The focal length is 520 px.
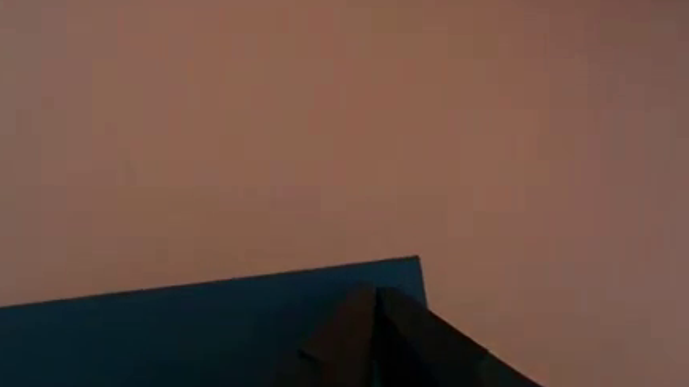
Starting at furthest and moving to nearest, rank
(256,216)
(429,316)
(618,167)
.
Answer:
1. (618,167)
2. (256,216)
3. (429,316)

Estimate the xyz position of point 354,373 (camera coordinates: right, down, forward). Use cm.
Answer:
(0.1, 2.4, 6.6)

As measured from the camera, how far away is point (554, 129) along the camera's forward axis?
13.8 centimetres

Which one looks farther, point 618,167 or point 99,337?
point 618,167

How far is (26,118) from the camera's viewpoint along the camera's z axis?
104mm

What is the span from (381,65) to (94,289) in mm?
83

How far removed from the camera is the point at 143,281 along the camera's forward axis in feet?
0.335

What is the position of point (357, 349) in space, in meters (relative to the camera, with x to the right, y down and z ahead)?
(0.002, 0.023, 0.074)

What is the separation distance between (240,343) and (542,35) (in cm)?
11.3

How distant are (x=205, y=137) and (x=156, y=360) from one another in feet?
0.158

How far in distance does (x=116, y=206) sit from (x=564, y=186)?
0.108 m

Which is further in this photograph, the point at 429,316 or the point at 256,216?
the point at 256,216

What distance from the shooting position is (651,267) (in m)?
0.134

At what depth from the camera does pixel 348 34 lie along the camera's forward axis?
12.9 centimetres

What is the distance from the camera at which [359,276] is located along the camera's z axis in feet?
0.374

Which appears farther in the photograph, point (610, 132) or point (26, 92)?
point (610, 132)

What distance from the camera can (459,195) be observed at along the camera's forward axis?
0.410ft

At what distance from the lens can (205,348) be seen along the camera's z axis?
0.102m

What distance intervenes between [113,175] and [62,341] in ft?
0.114

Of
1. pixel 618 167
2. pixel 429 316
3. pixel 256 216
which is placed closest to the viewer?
pixel 429 316

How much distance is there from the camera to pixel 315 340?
0.251 ft

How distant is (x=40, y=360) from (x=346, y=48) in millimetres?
95

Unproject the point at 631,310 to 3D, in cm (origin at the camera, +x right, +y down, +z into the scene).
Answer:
(7.2, 2.9, 12.9)
